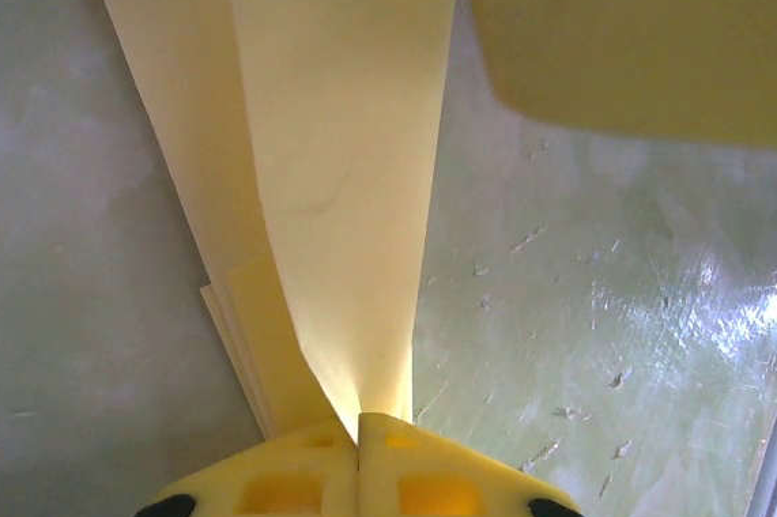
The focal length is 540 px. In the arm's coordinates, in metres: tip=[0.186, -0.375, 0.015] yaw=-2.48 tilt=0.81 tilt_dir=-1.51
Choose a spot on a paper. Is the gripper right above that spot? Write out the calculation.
Paper: at (339, 147)
Spot straight below the gripper: (358, 408)
Gap right in the picture ≈ -0.005 m
Gap up in the picture ≈ 0.047 m
Picture right, in the arm's axes = (cos(yaw), sin(yaw)) = (cos(-2.48), sin(-2.48)) = (-0.789, -0.614)
Picture up, in the arm's axes = (-sin(yaw), cos(yaw)) = (0.614, -0.789)
Move = gap right * picture right + gap up * picture up = -0.005 * (-0.789, -0.614) + 0.047 * (0.614, -0.789) = (0.033, -0.034) m
Goal = tip + move = (0.186, -0.375) + (0.033, -0.034) = (0.219, -0.409) m
Distance to move = sqrt(0.033^2 + (-0.034)^2) = 0.047 m
Lined up (within 0.02 m)? 0.047 >= 0.02, so no
